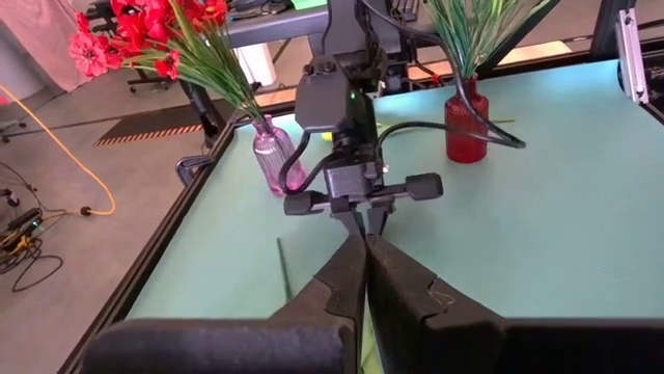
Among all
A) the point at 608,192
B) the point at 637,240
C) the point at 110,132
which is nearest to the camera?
the point at 637,240

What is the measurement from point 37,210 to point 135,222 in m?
0.98

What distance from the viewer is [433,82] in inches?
26.00

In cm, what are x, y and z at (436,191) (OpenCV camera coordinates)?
(10.7, 0.2, 35.4)

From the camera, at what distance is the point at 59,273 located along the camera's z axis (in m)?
1.88

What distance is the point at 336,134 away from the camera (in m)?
0.38

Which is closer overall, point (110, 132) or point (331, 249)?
point (331, 249)

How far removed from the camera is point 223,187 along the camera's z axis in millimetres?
602

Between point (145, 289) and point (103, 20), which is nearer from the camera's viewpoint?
point (145, 289)

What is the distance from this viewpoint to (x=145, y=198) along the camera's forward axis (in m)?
2.24

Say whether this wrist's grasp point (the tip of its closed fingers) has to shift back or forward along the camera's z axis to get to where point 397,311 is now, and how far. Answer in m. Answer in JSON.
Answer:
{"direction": "back", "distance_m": 0.040}

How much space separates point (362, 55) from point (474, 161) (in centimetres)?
23.6

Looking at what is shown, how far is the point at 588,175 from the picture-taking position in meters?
0.43

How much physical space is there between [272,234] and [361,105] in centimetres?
22.9

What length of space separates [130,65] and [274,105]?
0.44 meters

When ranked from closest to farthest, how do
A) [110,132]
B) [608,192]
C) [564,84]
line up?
[608,192], [564,84], [110,132]

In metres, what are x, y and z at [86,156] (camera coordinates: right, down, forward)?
(-2.226, -0.301, 2.980)

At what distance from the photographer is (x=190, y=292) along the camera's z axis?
1.442ft

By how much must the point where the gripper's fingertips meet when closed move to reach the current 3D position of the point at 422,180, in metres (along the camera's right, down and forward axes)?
(0.083, -0.029, 0.249)

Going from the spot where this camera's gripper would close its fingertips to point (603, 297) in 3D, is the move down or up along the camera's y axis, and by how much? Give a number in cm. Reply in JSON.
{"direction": "down", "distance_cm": 8.3}

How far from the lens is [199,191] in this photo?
60.9 cm

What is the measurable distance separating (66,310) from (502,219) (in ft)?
6.77

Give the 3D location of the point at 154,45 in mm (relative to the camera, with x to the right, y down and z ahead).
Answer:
(-190, -152, 349)

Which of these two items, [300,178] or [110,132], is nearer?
[300,178]

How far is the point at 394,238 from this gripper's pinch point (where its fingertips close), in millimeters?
326

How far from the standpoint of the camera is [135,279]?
1.527 feet

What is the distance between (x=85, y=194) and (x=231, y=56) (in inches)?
105.65
